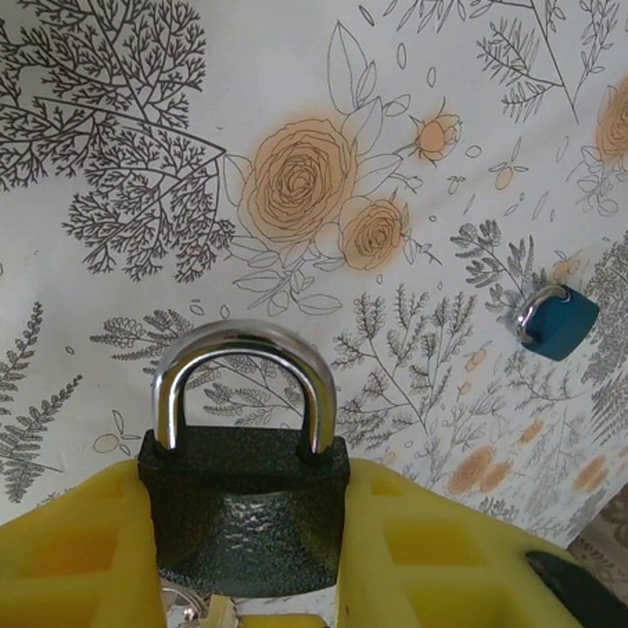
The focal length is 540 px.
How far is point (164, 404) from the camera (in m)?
0.083
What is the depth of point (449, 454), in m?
0.312
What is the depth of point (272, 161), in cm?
15.5
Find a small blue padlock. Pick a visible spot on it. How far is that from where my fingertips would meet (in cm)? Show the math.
Where the fingertips would meet: at (252, 493), depth ≈ 9.4 cm
Small blue padlock: at (556, 316), depth ≈ 27.0 cm
Ahead = object depth - fingertip depth = 27.0 - 9.4 = 17.6 cm
Right of the fingertips ≈ 15.7 cm
Down from the fingertips ≈ -2.4 cm
Total distance = sqrt(ahead^2 + right^2 + down^2) = sqrt(17.6^2 + 15.7^2 + (-2.4)^2) = 23.7 cm
